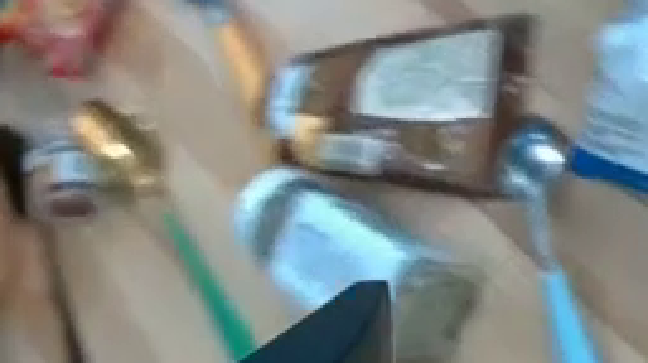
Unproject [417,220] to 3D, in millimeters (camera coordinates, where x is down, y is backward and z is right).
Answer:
(17, -359, 42)

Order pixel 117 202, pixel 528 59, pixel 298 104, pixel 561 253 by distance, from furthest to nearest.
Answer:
pixel 117 202 > pixel 298 104 > pixel 528 59 > pixel 561 253

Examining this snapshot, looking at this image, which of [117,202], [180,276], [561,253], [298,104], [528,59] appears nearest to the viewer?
[561,253]

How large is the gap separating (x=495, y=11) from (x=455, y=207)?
0.088m

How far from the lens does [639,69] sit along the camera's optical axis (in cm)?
24.2

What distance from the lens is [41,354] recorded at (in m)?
0.551

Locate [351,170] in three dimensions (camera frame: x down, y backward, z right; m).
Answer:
(-0.005, -0.366, 0.014)

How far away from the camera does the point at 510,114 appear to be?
1.094ft

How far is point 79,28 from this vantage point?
0.551m

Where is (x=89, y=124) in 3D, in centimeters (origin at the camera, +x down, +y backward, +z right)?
(-3.3, -50.4, -12.9)

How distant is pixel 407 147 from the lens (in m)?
0.357

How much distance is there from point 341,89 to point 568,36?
104mm

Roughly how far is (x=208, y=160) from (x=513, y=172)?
0.660ft

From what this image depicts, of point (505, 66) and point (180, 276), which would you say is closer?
point (505, 66)

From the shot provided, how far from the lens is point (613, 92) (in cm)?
25.7

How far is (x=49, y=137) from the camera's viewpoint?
1.709 ft

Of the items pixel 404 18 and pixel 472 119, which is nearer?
pixel 472 119

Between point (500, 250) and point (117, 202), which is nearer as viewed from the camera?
point (500, 250)

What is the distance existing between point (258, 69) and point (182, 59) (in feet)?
0.254

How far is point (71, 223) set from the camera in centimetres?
55.3

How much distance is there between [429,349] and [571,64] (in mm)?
128

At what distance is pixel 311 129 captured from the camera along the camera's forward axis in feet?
1.220

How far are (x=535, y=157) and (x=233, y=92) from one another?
203mm
